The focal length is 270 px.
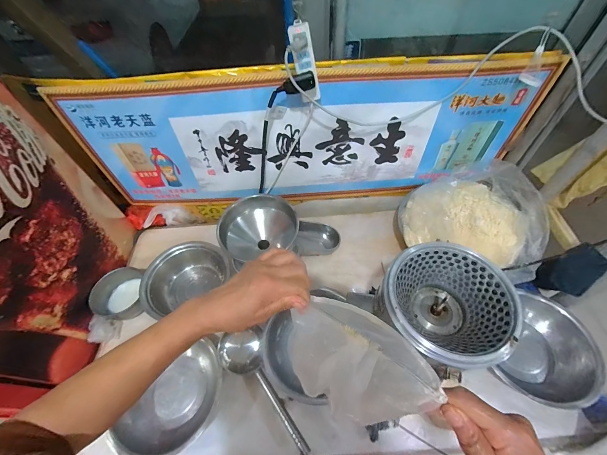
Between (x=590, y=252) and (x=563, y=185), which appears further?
(x=563, y=185)

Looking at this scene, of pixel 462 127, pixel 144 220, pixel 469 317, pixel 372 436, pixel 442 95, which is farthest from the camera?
pixel 144 220

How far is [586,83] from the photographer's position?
2.453ft

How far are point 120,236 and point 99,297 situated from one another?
0.246 m

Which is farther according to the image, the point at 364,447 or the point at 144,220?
the point at 144,220

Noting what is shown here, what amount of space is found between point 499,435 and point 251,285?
257mm

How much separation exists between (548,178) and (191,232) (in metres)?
1.329

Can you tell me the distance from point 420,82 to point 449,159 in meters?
0.338

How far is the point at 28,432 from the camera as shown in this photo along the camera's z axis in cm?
25.5

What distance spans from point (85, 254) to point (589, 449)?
1.521m

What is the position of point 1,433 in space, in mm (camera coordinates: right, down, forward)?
(-274, 187, 246)

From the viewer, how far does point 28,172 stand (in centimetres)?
72.5

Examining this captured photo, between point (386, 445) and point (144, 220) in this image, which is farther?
point (144, 220)

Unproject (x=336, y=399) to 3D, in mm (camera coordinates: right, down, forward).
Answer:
(32, 172, 271)

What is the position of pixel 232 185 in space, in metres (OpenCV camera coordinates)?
(-0.278, -0.163, 1.064)

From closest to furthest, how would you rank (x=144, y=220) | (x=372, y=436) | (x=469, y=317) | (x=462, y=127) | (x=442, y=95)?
(x=469, y=317) < (x=372, y=436) < (x=442, y=95) < (x=462, y=127) < (x=144, y=220)

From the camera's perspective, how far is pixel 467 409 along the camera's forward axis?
0.769ft

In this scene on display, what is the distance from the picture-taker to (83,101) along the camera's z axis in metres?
0.799

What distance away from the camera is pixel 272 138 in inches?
35.88

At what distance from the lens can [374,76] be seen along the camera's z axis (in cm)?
78.3

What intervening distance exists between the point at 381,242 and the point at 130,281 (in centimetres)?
96.5

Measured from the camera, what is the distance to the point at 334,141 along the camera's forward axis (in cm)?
93.6

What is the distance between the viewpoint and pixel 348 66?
2.544 feet
